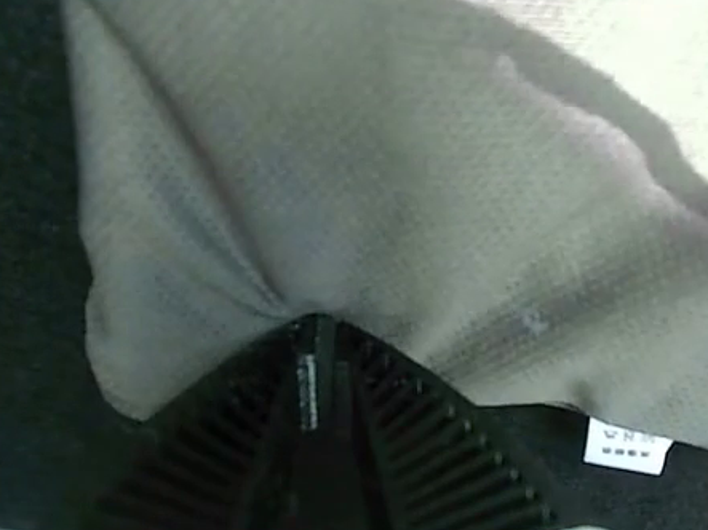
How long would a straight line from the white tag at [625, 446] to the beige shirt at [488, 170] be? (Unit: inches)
2.8
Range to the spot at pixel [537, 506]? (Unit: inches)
3.5
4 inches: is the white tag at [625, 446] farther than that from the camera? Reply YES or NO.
YES
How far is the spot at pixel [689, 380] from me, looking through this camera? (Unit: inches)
5.5
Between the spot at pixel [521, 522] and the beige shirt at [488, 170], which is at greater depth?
beige shirt at [488, 170]
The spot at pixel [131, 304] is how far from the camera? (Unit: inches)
5.2
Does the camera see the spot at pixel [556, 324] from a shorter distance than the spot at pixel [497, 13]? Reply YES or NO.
NO
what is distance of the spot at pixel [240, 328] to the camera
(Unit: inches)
5.4
